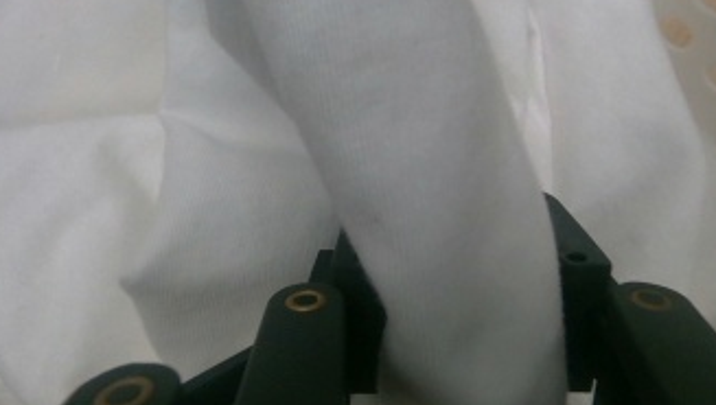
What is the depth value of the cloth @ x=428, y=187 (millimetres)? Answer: Its depth is about 69 millimetres.
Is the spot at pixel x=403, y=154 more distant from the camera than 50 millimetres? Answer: Yes.
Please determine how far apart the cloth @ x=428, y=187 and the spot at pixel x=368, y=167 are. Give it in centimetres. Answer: Looks like 0.9 centimetres.
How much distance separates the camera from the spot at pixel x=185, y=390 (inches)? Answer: The depth is 2.5 inches.
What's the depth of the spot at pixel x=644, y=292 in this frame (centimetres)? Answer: 7.0 centimetres, roughly.
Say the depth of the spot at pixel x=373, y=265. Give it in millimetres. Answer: Looks like 73 millimetres.
